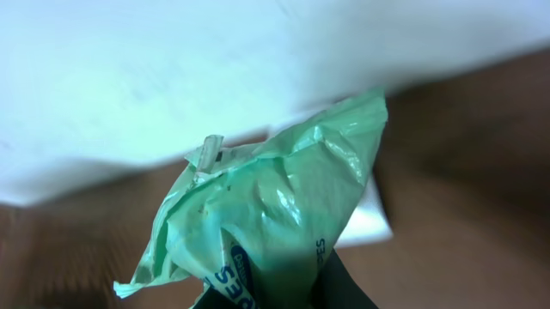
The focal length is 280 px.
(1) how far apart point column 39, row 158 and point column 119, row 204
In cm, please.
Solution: 14.1 centimetres
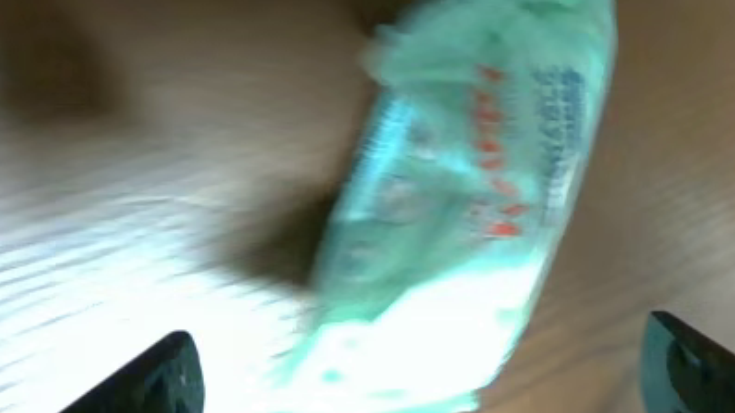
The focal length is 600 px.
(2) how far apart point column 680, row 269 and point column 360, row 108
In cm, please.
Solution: 15.0 centimetres
